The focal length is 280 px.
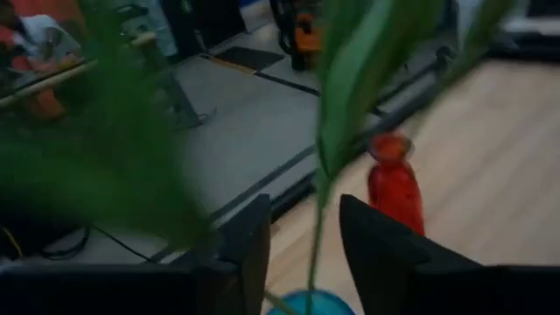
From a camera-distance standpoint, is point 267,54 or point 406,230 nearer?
point 406,230

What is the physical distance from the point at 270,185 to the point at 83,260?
1159 millimetres

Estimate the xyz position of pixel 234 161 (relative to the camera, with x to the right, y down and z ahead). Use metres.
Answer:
(-0.325, 0.010, 1.966)

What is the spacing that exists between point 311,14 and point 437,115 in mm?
2467

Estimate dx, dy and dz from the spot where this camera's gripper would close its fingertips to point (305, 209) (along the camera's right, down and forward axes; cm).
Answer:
(2.0, 4.3, 24.9)

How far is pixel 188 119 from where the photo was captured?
2635mm

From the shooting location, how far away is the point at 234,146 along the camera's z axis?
6.953 ft

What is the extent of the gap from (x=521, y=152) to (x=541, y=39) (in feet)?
0.948

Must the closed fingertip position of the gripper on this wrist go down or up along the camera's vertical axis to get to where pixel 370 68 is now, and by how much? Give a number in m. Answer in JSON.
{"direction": "up", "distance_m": 0.050}

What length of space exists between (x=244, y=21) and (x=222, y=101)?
85.21 inches

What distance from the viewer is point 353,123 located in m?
0.100

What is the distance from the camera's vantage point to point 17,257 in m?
1.781

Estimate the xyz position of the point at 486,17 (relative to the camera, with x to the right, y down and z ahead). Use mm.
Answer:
(94, -65, 128)

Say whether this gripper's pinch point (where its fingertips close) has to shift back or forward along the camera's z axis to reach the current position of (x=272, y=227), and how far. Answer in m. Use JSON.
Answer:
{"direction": "forward", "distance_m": 0.243}

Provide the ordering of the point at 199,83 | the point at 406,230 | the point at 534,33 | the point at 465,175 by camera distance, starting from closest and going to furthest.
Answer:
the point at 406,230
the point at 465,175
the point at 534,33
the point at 199,83

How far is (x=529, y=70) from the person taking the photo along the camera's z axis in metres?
0.444

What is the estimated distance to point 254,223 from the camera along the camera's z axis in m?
0.079

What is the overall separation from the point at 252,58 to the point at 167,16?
4.302ft

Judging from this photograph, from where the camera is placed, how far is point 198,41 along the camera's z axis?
410.2 cm

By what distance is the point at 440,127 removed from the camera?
0.405m

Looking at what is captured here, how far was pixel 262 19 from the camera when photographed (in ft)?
14.435

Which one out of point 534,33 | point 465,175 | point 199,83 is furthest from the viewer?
point 199,83

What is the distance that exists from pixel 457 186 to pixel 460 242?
0.075 m

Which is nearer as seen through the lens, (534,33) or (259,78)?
(534,33)

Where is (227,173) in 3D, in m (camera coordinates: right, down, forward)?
(-0.363, 0.091, 1.880)

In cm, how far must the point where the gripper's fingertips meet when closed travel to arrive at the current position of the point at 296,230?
23.7

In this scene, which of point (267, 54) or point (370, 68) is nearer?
point (370, 68)
